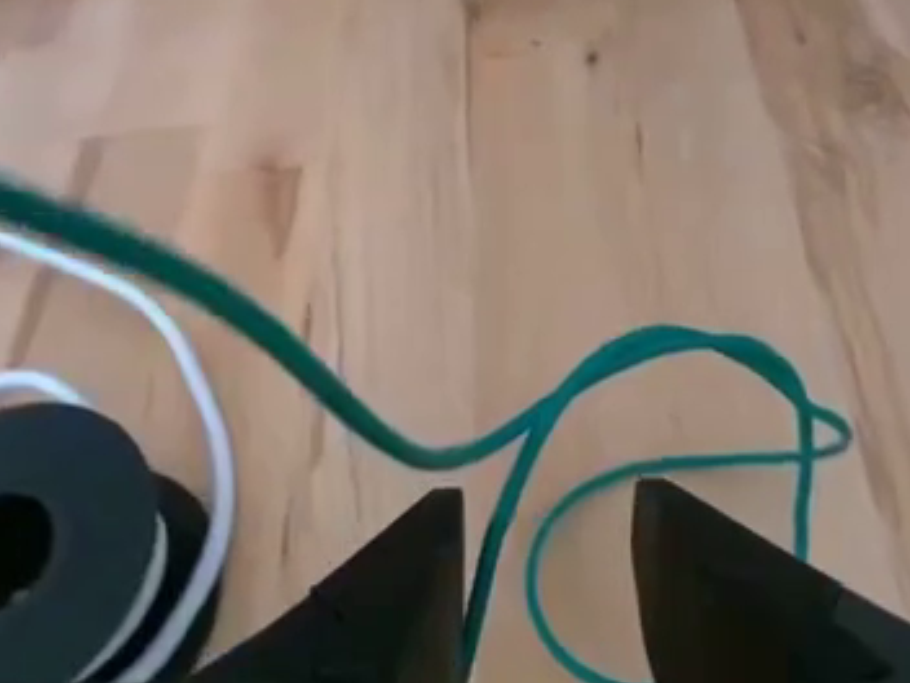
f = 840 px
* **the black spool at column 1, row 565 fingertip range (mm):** 126
